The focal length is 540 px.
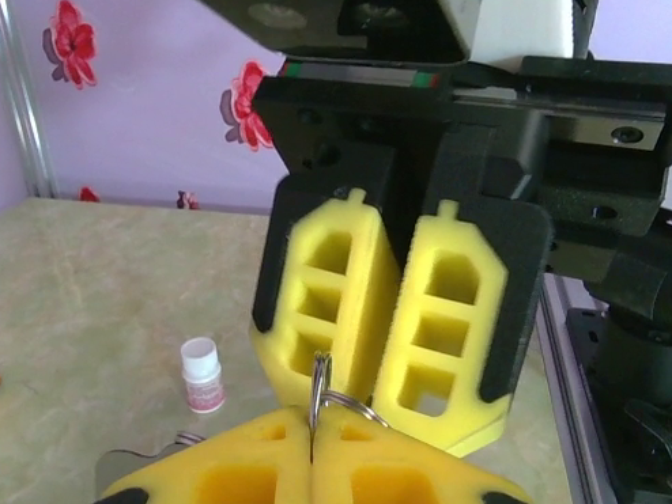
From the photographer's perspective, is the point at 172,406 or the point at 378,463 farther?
the point at 172,406

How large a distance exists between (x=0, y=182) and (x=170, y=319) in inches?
17.90

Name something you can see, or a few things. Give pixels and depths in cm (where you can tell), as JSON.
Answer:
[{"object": "keyring", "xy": [321, 385]}, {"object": "tiny white bottle", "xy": [202, 375], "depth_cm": 38.1}]

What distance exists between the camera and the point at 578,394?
0.415 meters

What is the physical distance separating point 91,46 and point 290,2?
0.751m

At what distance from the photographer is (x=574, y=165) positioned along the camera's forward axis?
132 millimetres

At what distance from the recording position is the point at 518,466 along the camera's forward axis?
35.7 cm

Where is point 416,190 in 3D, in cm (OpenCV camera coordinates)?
(2.1, -1.6, 14.2)

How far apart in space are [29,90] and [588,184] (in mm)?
849

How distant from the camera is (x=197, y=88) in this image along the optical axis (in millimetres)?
716

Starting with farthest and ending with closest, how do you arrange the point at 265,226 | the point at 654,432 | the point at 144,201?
the point at 144,201
the point at 265,226
the point at 654,432

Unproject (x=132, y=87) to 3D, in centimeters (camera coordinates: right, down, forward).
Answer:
(-28.9, -23.4, 73.4)

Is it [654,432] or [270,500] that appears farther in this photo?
[654,432]

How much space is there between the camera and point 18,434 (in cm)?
37.6

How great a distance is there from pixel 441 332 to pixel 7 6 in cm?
84.5

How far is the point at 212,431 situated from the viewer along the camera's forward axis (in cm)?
38.2

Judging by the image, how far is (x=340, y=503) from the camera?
0.207 ft

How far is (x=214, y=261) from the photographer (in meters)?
0.605
